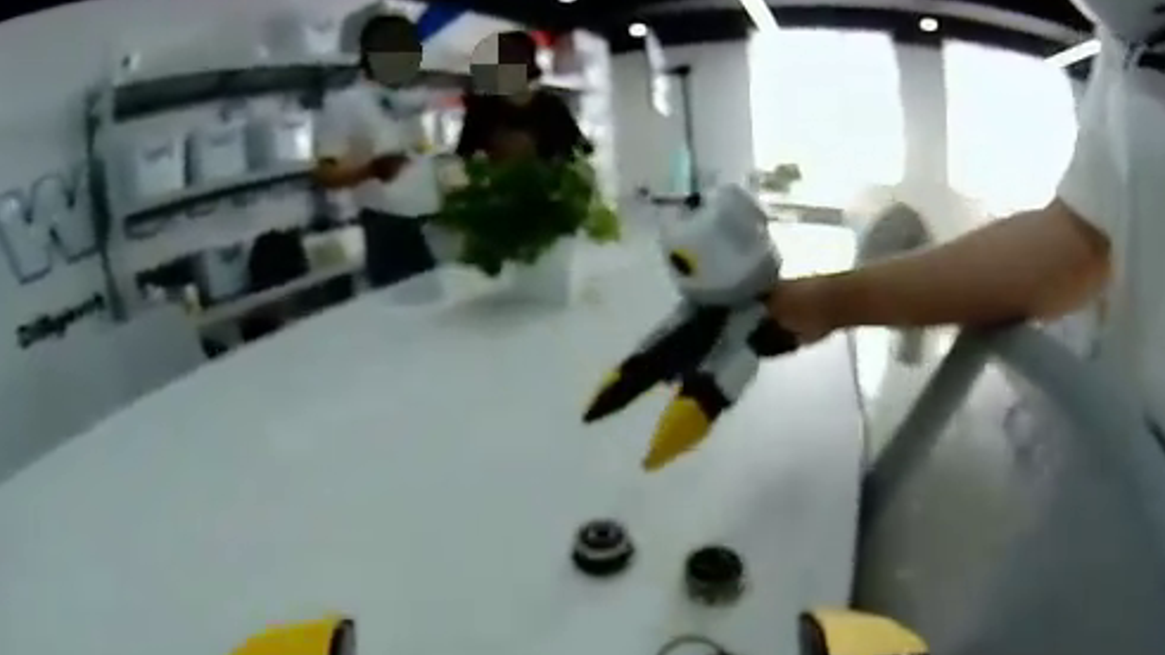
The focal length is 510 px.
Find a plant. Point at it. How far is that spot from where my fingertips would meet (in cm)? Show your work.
Where the fingertips would meet: at (581, 624), depth ≈ 11.6 cm
Plant: at (511, 212), depth ≈ 88.8 cm
Ahead = object depth - fingertip depth = 88.8 - 11.6 = 77.2 cm
Right of the fingertips ≈ -10.6 cm
Down from the fingertips ≈ -37.9 cm
Straight-line distance = √(ahead² + right² + down²) = √(77.2² + (-10.6)² + (-37.9)²) = 86.7 cm
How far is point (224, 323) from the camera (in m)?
2.142
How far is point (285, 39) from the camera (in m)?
1.672
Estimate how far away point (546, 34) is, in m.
3.706
